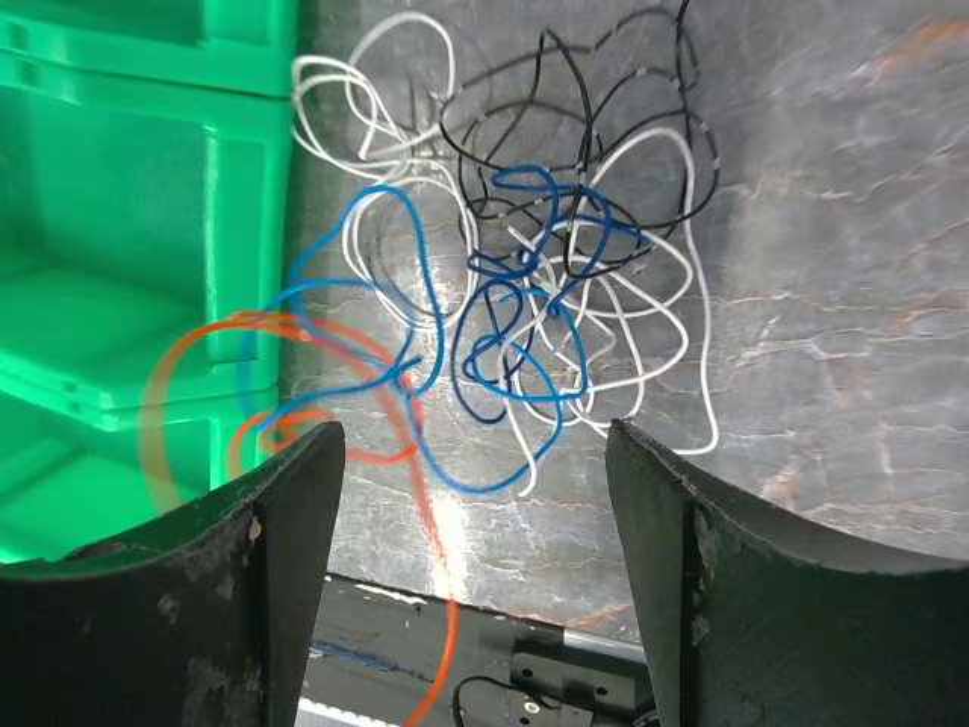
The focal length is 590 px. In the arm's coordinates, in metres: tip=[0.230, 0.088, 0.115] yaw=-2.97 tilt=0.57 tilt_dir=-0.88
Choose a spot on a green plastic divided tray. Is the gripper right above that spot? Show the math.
Green plastic divided tray: at (71, 480)
Spot straight below the gripper: (552, 310)
Offset right in the picture ≈ -0.270 m
Offset up in the picture ≈ -0.116 m
Picture right, in the arm's axes = (cos(yaw), sin(yaw)) = (cos(-2.97), sin(-2.97)) = (-0.985, -0.171)
Picture up, in the arm's axes = (-sin(yaw), cos(yaw)) = (0.171, -0.985)
Move = offset right * picture right + offset up * picture up = -0.270 * (-0.985, -0.171) + (-0.116) * (0.171, -0.985) = (0.246, 0.160) m
New position = tip + move = (0.230, 0.088) + (0.246, 0.160) = (0.476, 0.248) m
Distance to move = sqrt(0.246^2 + 0.160^2) = 0.293 m
Lined up (within 0.02 m)? 0.293 >= 0.02, so no
